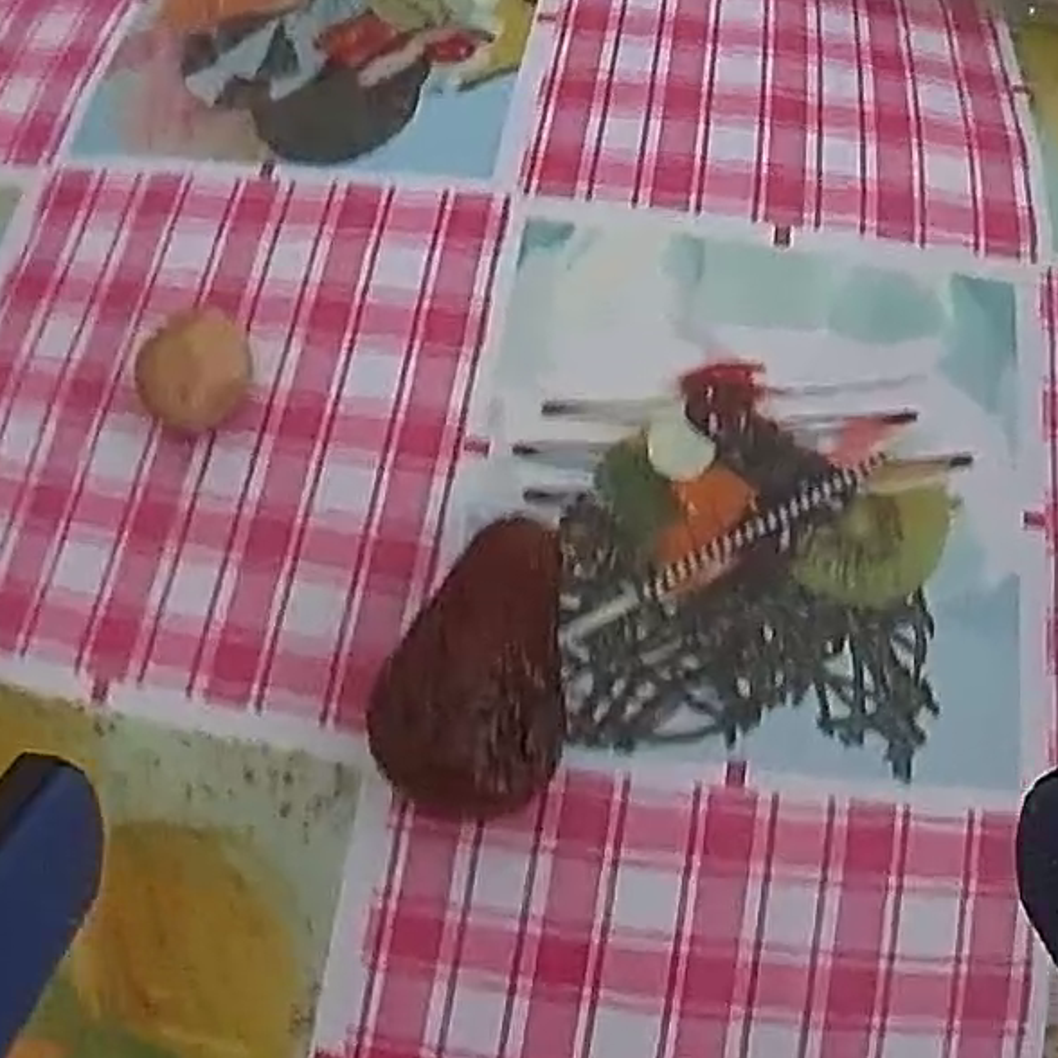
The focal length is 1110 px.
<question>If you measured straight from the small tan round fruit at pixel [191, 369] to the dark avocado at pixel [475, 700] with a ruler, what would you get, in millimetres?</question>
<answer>91mm</answer>
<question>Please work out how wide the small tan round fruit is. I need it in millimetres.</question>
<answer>27mm</answer>
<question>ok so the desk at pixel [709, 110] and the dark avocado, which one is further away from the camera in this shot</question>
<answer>the desk</answer>
